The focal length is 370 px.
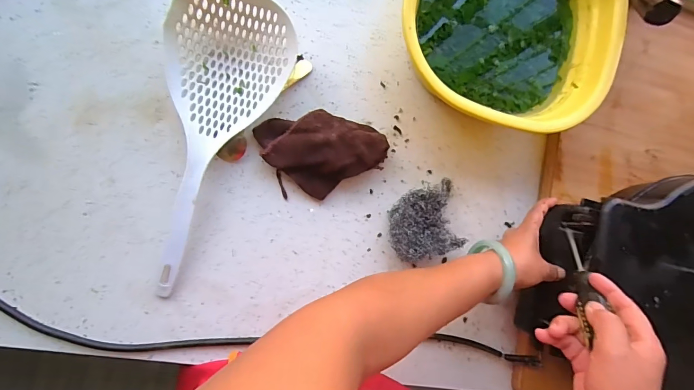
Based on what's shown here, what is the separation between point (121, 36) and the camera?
41.8 cm

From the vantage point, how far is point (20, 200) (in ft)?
1.383

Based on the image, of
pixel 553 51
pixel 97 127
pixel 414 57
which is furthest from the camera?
pixel 553 51

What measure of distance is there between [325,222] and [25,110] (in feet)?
1.177

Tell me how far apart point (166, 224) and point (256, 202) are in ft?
0.341

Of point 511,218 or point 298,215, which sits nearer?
point 298,215

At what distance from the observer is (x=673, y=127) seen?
1.753 feet

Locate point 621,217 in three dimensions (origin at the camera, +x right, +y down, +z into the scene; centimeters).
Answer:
(28.6, 2.3, 38.2)

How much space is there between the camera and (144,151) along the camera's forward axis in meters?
0.423

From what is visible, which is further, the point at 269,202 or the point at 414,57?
the point at 269,202

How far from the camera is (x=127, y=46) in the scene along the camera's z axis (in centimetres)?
42.0

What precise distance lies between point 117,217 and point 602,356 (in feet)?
1.630

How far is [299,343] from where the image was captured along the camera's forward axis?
0.695 feet

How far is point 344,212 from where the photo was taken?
0.458 meters

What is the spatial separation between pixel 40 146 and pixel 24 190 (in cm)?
5.4

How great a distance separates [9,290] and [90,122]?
20.3 centimetres

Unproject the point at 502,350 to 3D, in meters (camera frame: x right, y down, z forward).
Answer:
(0.211, 0.212, 0.497)

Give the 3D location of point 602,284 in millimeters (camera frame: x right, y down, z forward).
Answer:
(243, 85, 348)

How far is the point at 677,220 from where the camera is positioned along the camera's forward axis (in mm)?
394

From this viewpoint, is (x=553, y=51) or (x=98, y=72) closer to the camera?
(x=98, y=72)

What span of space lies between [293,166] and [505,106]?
0.896ft

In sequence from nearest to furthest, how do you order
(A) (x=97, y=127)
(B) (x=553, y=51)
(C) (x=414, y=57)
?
1. (C) (x=414, y=57)
2. (A) (x=97, y=127)
3. (B) (x=553, y=51)

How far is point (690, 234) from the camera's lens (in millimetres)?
398
